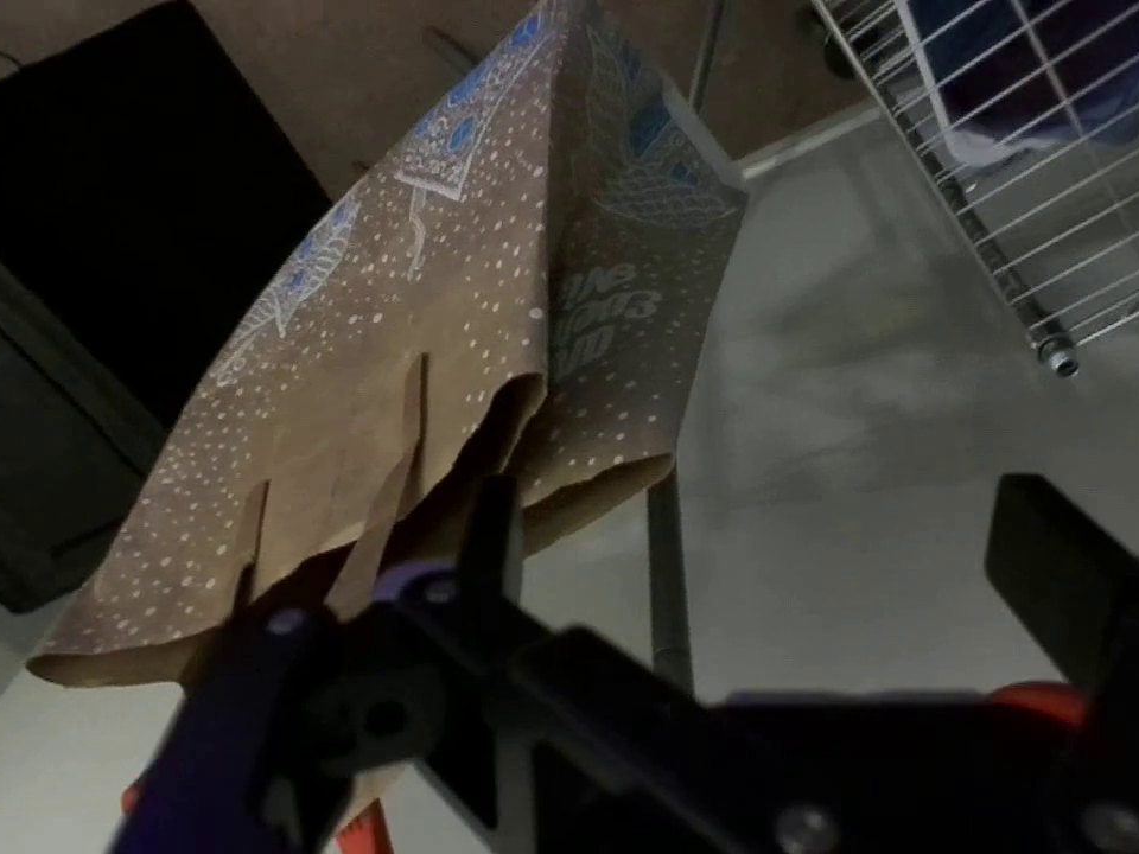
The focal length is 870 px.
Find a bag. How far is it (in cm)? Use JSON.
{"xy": [465, 342], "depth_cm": 33.2}
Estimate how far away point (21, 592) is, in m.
1.524
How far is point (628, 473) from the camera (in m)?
0.318
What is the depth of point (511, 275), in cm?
33.0
